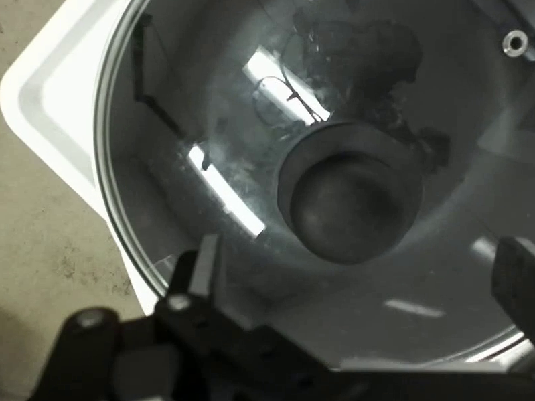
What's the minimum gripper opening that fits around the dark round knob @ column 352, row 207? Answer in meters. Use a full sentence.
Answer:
From the image, the width of the dark round knob @ column 352, row 207 is estimated at 0.044 m.
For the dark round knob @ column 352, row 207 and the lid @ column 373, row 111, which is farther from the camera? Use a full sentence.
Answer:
Of the two, the dark round knob @ column 352, row 207 and the lid @ column 373, row 111, the farther is the lid.
